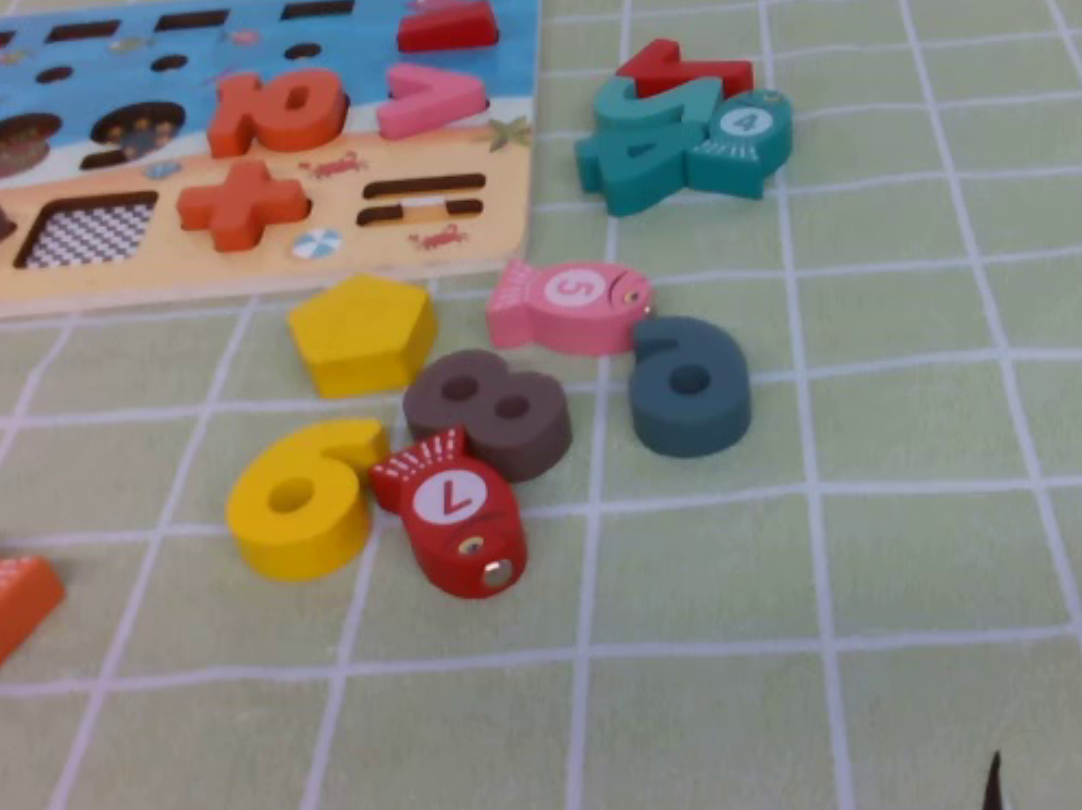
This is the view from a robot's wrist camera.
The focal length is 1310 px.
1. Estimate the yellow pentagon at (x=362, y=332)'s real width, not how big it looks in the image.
3.2 centimetres.
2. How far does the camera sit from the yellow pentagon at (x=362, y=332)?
31.6 centimetres.
